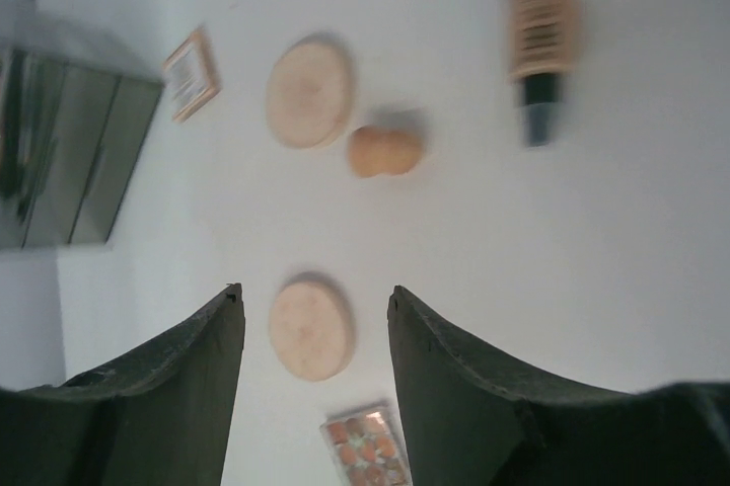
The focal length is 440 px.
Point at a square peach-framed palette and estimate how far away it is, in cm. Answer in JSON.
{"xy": [360, 439], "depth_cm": 37.1}
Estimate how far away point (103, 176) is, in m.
0.527
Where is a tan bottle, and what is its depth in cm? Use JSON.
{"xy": [545, 19], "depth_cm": 24.1}
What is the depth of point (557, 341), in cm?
27.9
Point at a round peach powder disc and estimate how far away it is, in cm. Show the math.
Pixel: (309, 316)
Edges: (311, 281), (311, 381)
Span in the image = 381 - 281 = 100 px
Physical span ≈ 8.9 cm
Depth = focal length × physical span / span in the image = 440 × 8.9 / 100 = 39.2 cm
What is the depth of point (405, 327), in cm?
12.2
